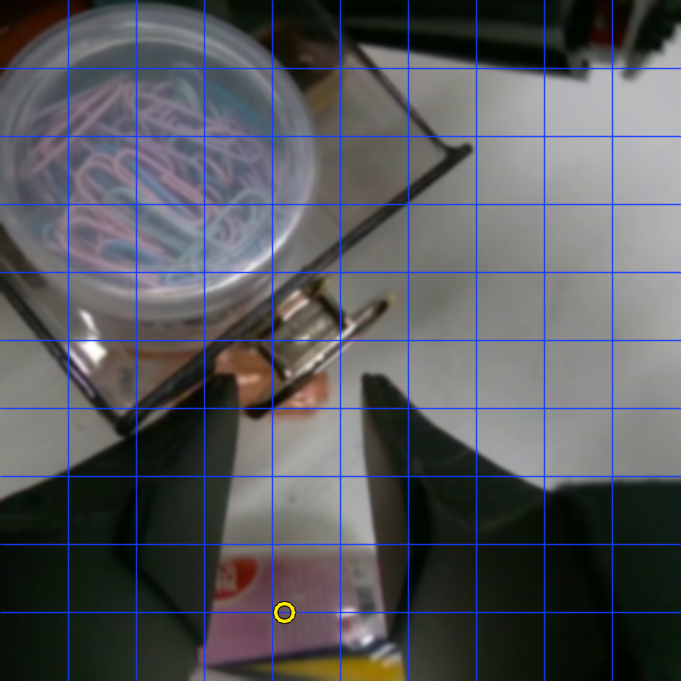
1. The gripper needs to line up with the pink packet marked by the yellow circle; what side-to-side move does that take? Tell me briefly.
Something like 0.2 in left.
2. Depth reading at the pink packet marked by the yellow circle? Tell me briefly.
Depth: 7.2 in.
